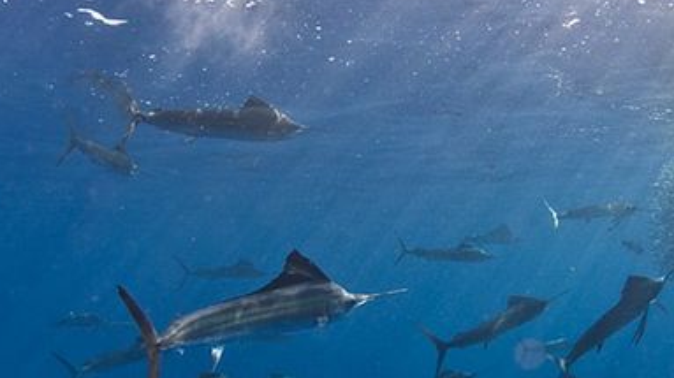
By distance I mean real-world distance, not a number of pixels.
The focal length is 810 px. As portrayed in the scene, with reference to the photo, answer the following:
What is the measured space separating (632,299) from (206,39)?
16.9 metres

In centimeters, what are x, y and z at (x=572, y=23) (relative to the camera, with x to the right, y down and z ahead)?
(602, -423, 2007)

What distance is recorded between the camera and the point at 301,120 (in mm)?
29029

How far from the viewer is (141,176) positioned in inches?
1638

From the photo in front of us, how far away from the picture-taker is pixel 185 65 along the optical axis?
2294cm

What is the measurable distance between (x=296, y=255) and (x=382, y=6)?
14389 mm

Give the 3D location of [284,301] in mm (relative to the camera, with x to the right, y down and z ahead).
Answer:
(-338, 731, 5339)

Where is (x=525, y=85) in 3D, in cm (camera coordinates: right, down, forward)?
(611, -337, 2567)

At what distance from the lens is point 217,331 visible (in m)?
5.17

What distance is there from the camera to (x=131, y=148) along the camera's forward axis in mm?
33698

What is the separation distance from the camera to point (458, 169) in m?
40.3

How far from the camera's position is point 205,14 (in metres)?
19.5

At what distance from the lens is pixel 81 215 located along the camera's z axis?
2149 inches

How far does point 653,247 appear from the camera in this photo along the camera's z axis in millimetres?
27176

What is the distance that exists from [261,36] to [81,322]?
26.8 ft

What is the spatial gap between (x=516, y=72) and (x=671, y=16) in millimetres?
5717

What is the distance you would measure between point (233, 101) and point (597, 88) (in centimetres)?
1194

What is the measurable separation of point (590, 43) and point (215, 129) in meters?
15.9
